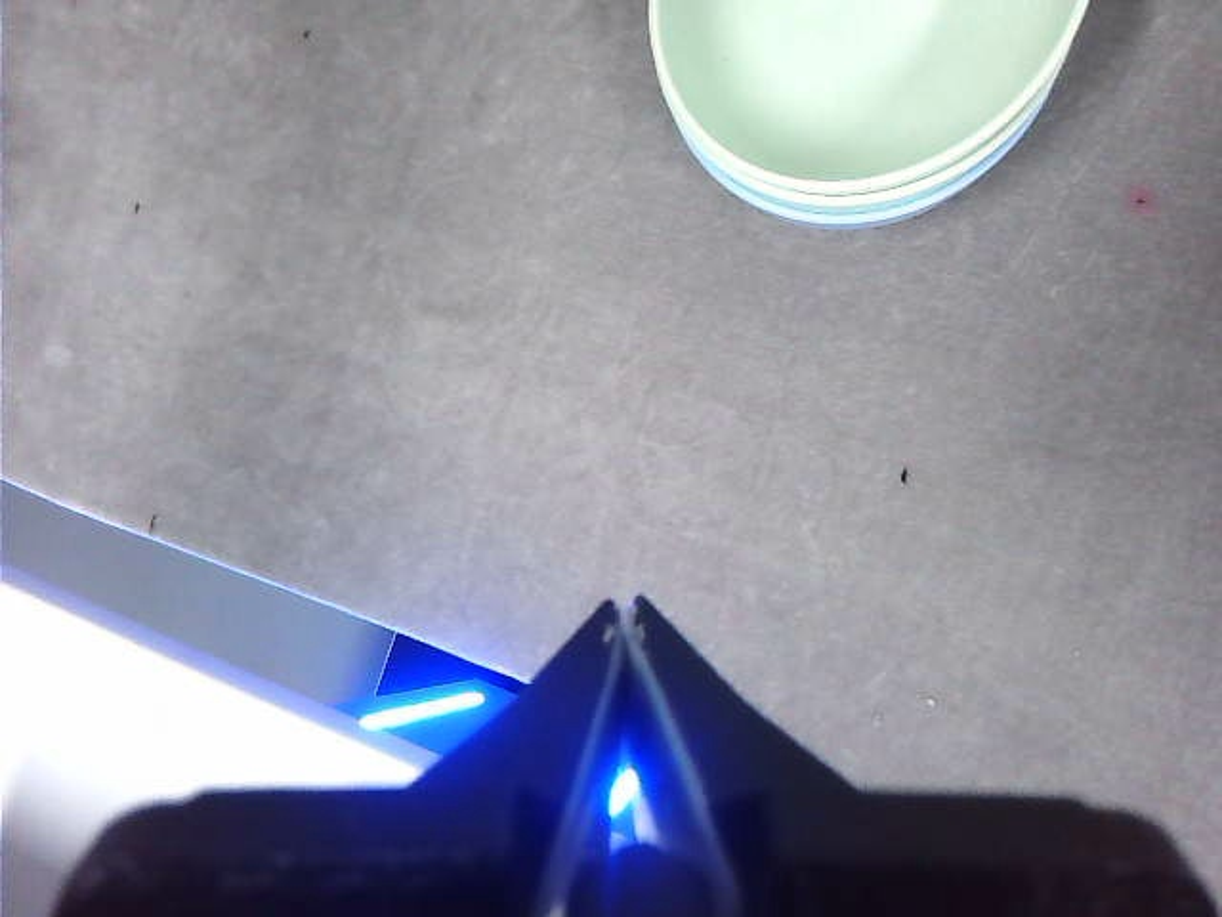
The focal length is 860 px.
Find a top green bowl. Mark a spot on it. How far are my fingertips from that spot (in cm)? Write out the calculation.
Where the fingertips would meet: pixel (625, 621), depth ~ 13.4 cm
Top green bowl: pixel (821, 96), depth ~ 35.0 cm
Forward = object depth - fingertip depth = 35.0 - 13.4 = 21.6 cm
Right of the fingertips ~ 7.9 cm
Down from the fingertips ~ -17.2 cm
Straight-line distance = sqrt(forward**2 + right**2 + down**2) = sqrt(21.6**2 + 7.9**2 + (-17.2)**2) = 28.7 cm
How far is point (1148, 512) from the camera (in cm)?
31.6
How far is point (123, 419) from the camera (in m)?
0.428
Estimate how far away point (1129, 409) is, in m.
0.320
